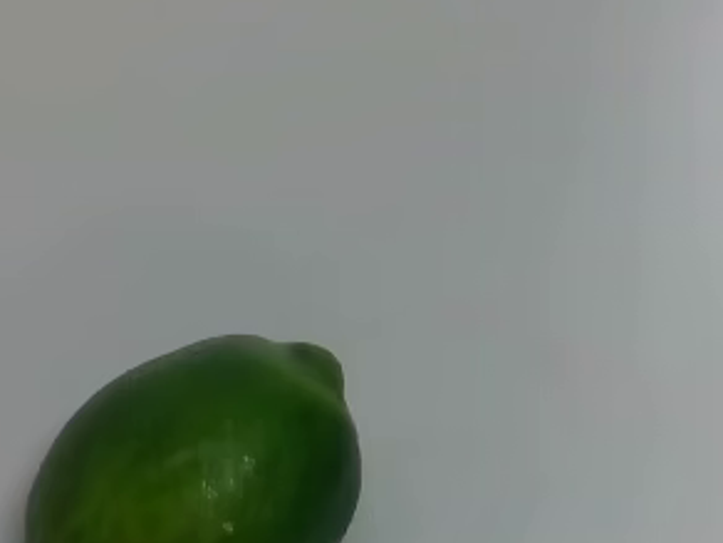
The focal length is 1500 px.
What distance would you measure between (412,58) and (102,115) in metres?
0.100

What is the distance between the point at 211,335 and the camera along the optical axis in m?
0.431

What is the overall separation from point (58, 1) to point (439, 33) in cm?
12.6

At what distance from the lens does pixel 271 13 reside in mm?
501

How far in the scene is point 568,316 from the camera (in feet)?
1.416

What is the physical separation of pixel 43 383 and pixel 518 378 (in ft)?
0.434

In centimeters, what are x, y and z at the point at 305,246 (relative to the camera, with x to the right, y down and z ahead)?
(-1.6, -0.7, 44.8)

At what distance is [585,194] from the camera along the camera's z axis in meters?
0.456

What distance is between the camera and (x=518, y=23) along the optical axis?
49.5cm

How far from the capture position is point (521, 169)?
18.18 inches

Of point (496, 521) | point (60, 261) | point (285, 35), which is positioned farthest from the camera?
point (285, 35)

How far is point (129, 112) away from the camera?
1.571 feet

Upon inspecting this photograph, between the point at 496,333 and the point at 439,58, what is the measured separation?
10.6 centimetres

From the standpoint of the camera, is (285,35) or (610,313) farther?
(285,35)

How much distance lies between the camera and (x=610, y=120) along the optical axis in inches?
18.55

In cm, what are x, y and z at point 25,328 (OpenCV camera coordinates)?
(-9.5, 1.6, 43.5)

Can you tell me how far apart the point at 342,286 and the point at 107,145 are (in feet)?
0.297

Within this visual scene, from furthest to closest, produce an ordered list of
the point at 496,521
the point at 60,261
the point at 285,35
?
the point at 285,35, the point at 60,261, the point at 496,521

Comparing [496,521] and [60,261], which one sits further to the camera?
[60,261]

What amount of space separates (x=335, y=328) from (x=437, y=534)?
0.070 meters

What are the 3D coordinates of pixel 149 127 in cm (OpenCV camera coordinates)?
(-6.6, -4.5, 47.5)

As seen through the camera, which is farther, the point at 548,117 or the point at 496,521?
the point at 548,117

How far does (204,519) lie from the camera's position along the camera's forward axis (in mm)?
335
